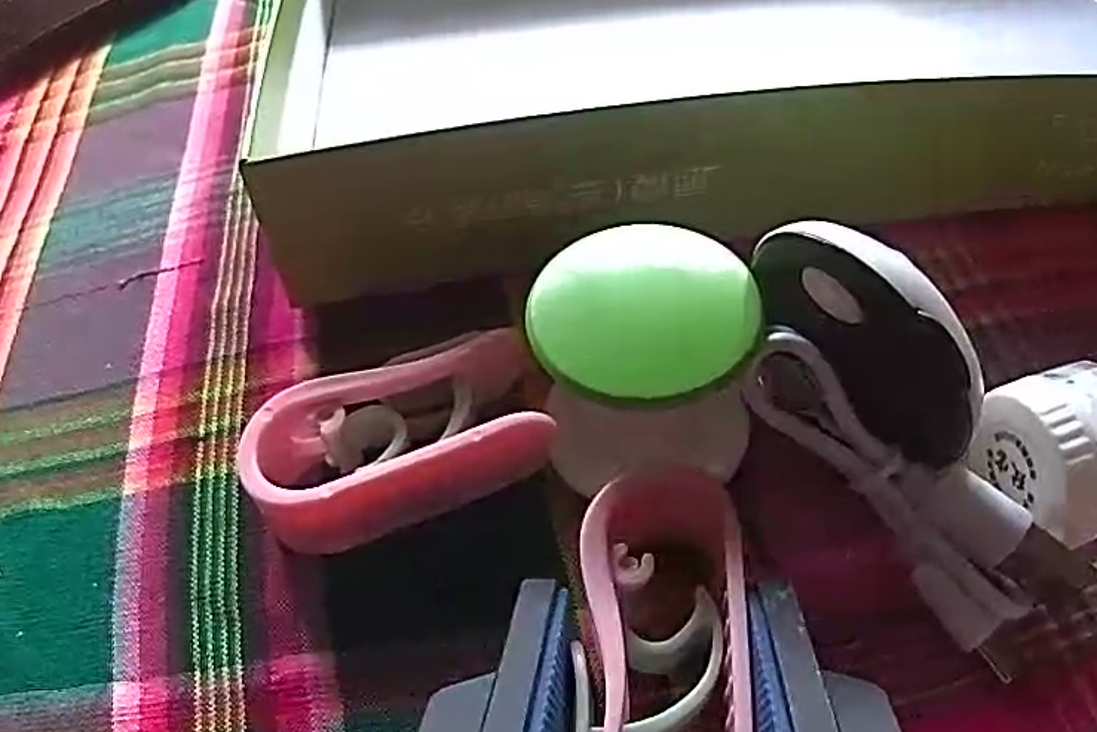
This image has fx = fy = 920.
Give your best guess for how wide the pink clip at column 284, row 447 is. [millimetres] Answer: Around 24 mm, I'd say.
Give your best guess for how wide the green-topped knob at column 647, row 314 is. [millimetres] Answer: Around 33 mm, I'd say.
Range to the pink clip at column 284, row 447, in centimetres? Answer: Estimated at 13.2 cm.
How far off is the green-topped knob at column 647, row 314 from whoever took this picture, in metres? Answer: That's 0.125 m.
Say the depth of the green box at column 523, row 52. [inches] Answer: 8.8 in or so.
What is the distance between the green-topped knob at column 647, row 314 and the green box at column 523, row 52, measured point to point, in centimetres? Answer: That's roughly 12.8 cm.
